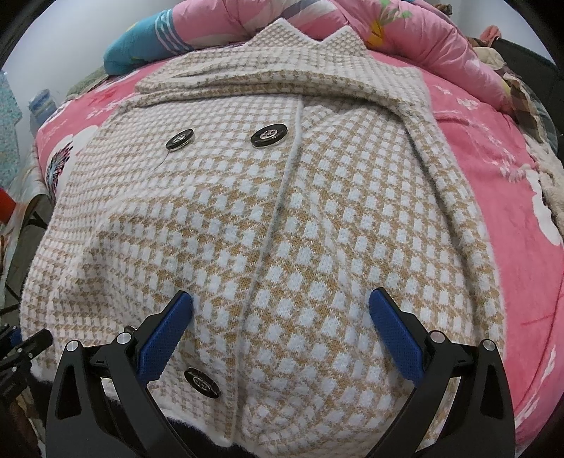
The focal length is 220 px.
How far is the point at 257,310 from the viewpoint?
99 mm

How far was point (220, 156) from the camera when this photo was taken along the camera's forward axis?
13.8cm

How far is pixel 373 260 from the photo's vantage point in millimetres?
106

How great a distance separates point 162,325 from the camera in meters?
0.076

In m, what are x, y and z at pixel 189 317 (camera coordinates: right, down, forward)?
(-0.047, 0.044, 0.101)

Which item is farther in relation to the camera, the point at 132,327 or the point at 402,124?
the point at 402,124

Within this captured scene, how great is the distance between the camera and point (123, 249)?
12.0cm

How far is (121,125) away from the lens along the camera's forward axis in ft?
0.635

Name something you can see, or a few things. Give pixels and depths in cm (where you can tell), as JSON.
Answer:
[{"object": "large fuzzy tan-and-white houndstooth coat", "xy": [282, 218], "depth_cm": 11.4}, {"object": "rolled pink quilt", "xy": [405, 39]}, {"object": "teal pillow", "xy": [141, 42]}]

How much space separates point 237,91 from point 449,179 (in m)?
0.226

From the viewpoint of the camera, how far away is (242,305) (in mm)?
99

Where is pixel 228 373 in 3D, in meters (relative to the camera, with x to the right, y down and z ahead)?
(-0.027, 0.074, 0.095)

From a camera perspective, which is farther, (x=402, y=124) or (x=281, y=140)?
(x=402, y=124)

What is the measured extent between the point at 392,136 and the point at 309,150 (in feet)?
0.265

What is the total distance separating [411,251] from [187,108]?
0.250 meters

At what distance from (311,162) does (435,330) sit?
113 millimetres

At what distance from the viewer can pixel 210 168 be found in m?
0.133
